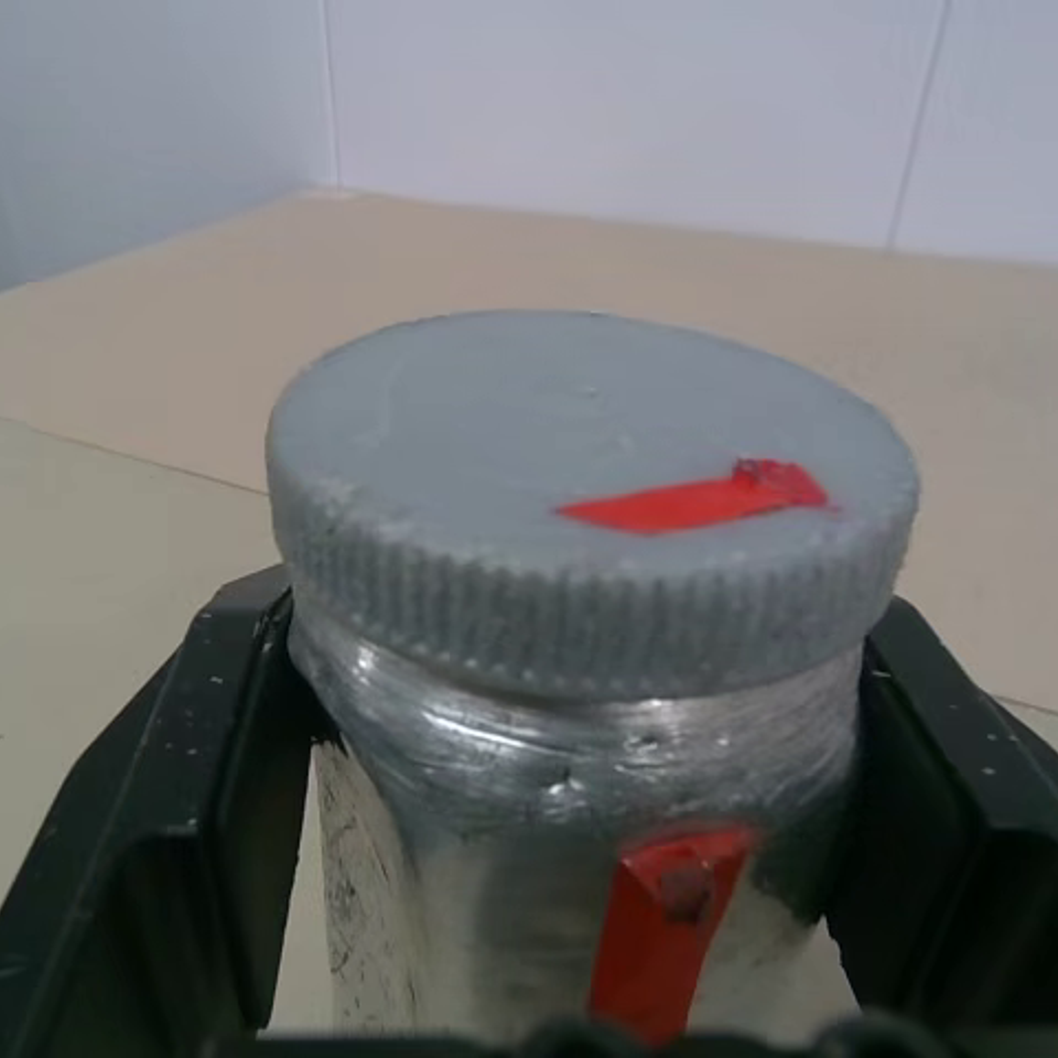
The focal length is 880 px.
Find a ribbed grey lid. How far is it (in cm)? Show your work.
Pixel: (433, 446)
Edges: (270, 470), (905, 543)
Apparent span = √((905 - 270)² + (543 - 470)²) = 639 px
Actual span ≈ 4.5 cm
Depth = focal length · actual span / apparent span = 880 · 4.5 / 639 = 6.2 cm
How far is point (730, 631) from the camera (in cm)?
5.4
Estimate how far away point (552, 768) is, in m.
0.06
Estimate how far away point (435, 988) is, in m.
0.07
